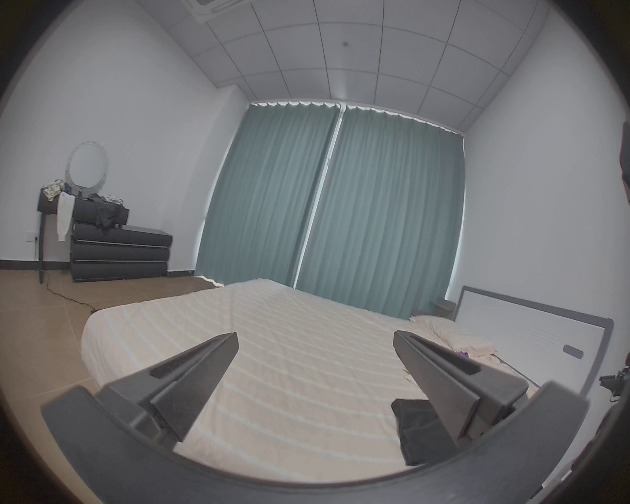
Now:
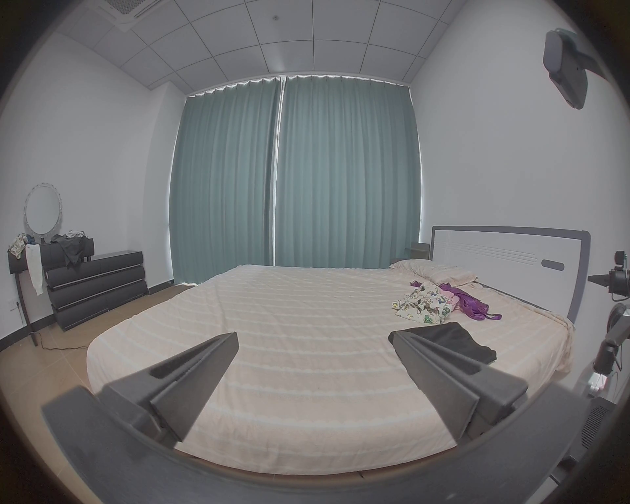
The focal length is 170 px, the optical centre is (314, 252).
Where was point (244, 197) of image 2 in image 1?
[283, 214]
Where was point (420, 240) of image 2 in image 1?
[447, 297]
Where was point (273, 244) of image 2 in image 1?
[298, 266]
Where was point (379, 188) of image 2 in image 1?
[416, 235]
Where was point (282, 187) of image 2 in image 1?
[321, 213]
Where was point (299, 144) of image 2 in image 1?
[347, 174]
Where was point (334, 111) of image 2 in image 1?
[387, 149]
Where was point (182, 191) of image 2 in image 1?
[226, 191]
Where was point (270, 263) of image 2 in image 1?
[290, 284]
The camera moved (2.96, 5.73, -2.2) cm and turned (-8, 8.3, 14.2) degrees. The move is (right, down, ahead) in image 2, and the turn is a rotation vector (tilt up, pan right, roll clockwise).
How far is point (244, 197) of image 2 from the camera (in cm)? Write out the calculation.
Match in image 1: (283, 214)
Lens distortion: small
Corrected for the turn = (283, 214) rotated by (8, -8.3, -14.2) degrees = (243, 199)
Parallax in y = 199 - 197 = 2 px, too small to triangulate
Depth by eye ≈ 188.1 cm
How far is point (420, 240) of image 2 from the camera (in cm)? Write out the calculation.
Match in image 1: (447, 297)
Lens distortion: too large to triangulate
Depth by eye ≈ 187.1 cm
